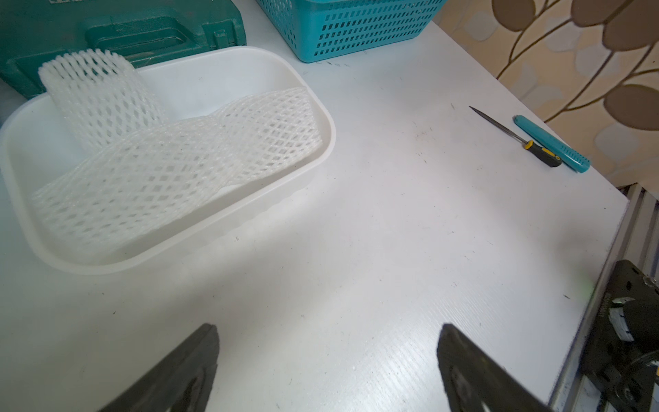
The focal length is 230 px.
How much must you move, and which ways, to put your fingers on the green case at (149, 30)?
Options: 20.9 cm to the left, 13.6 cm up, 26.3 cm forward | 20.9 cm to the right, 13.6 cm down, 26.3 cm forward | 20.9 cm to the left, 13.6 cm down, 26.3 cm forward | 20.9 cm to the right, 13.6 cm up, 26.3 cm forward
20.9 cm to the left, 13.6 cm up, 26.3 cm forward
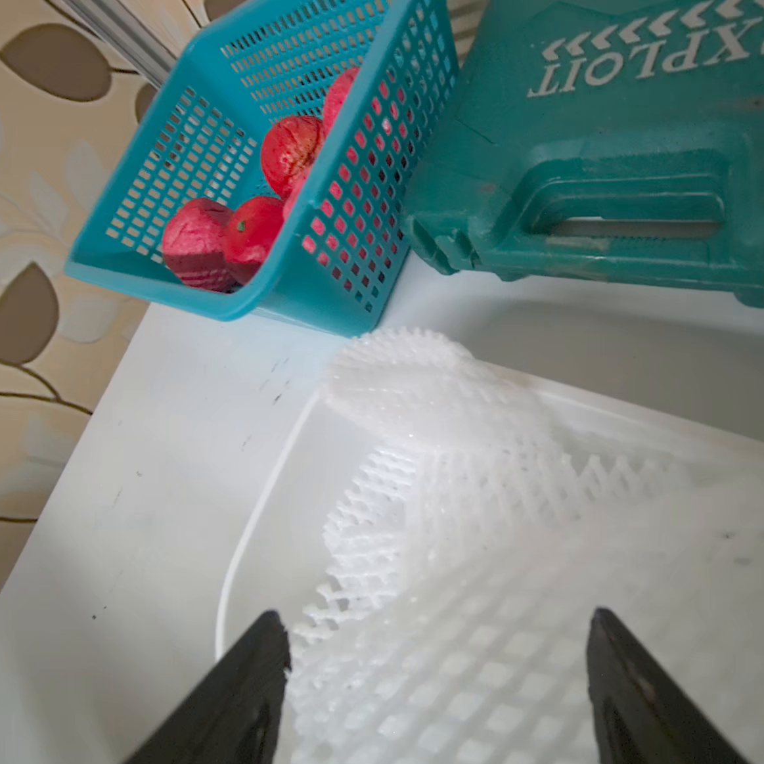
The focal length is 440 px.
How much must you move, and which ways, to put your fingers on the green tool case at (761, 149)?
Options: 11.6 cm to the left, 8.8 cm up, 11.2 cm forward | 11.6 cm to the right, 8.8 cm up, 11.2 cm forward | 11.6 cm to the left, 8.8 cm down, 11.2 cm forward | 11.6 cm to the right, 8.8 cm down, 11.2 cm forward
11.6 cm to the right, 8.8 cm up, 11.2 cm forward
